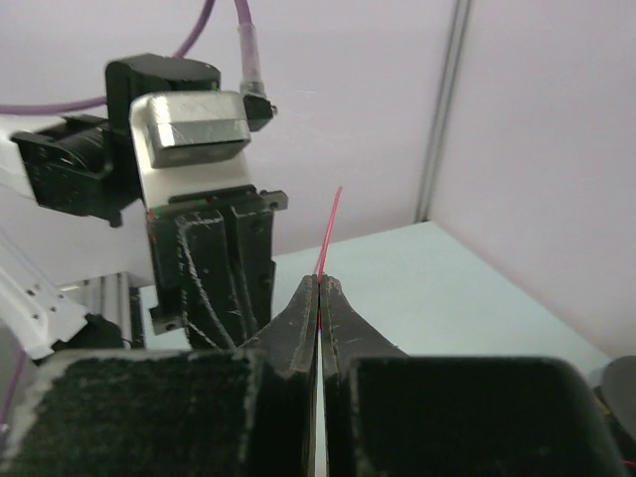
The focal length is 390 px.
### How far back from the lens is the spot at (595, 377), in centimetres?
60.8 centimetres

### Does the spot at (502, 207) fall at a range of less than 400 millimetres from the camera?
Nope

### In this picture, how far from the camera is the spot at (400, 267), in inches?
32.9 inches

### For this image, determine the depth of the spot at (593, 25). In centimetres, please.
57.9 centimetres

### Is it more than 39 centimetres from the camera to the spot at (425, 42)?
Yep

